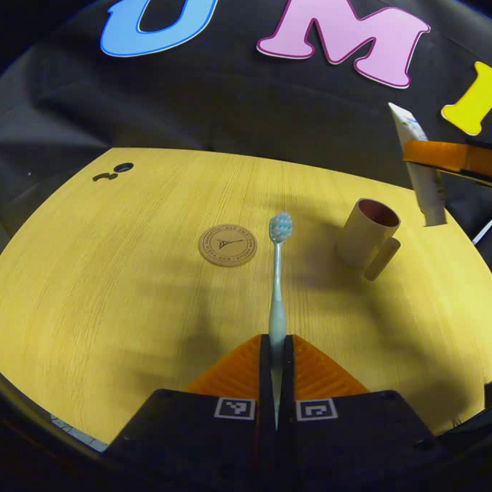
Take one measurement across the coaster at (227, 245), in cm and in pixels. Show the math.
Physical size ≈ 8.9 cm
Edges: (199, 245), (257, 245)
Size in pixels = 257 - 199 = 58 px
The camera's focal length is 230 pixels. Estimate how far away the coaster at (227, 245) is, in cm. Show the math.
Distance = focal length · physical size / size in pixels = 230 · 8.9 / 58 = 35.3 cm
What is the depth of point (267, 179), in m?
0.53
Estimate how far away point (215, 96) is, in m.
0.42
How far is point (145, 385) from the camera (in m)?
0.16
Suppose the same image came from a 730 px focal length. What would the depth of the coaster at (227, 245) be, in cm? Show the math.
Distance = focal length · physical size / size in pixels = 730 · 8.9 / 58 = 112.0 cm
